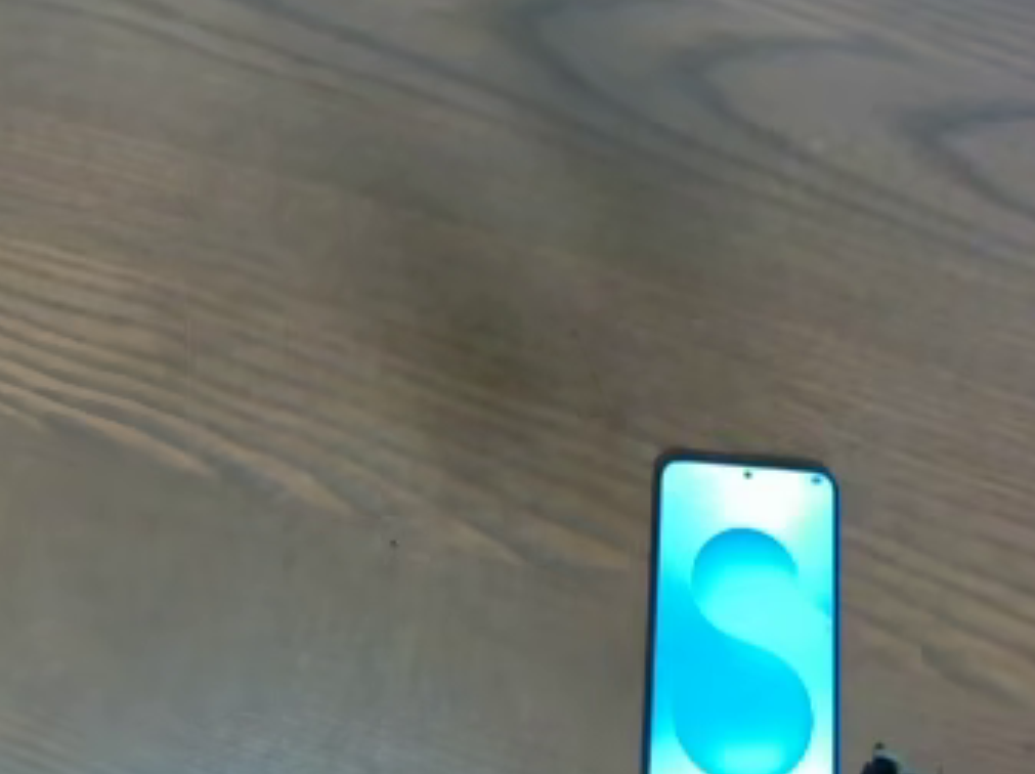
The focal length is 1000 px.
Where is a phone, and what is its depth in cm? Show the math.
Location: (738, 750)
Edges: (649, 658), (836, 658)
Span in pixels = 836 - 649 = 187 px
Real span ≈ 7.6 cm
Distance from the camera = focal length × real span / span in pixels = 1000 × 7.6 / 187 = 40.6 cm
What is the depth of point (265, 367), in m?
0.436
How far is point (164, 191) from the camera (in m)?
0.455
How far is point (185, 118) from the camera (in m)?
0.464
